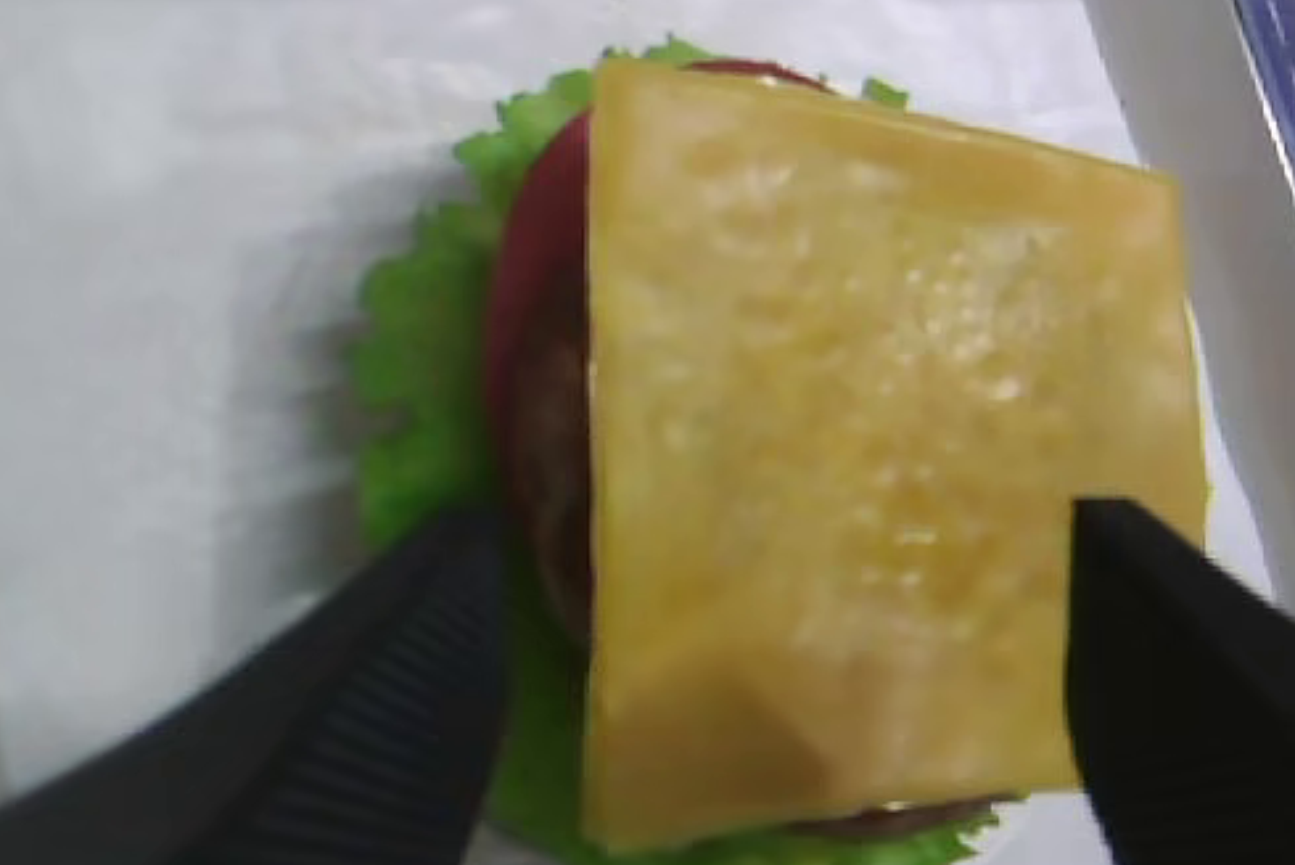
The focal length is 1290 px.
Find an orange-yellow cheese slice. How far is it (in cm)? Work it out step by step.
Location: (891, 334)
Edges: (894, 800), (900, 114)
Size in the image = sqrt((900 - 894)**2 + (800 - 114)**2) = 686 px
Actual size ~ 8.1 cm
Distance from the camera = focal length * actual size / size in the image = 1290 * 8.1 / 686 = 15.2 cm
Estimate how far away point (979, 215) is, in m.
0.168
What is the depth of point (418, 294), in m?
0.154
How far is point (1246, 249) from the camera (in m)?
0.252
